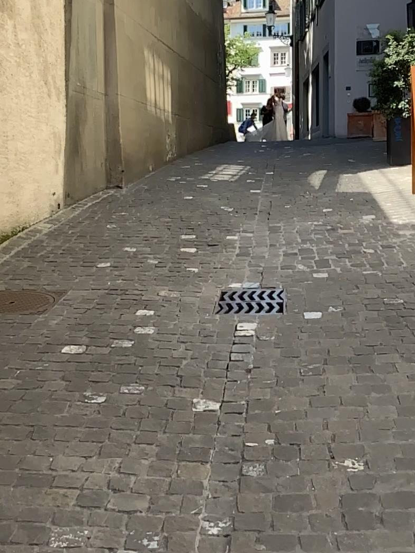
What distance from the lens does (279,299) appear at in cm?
463

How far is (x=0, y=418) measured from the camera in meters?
3.15

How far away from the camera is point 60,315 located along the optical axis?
4.43 meters

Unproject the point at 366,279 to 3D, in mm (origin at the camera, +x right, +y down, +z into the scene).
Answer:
(921, 16, 4913)

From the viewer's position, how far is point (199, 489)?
266 centimetres

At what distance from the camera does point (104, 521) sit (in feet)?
8.11

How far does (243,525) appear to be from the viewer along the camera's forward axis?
245cm

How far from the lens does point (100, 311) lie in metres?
4.49

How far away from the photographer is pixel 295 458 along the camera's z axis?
112 inches

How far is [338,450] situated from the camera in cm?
287
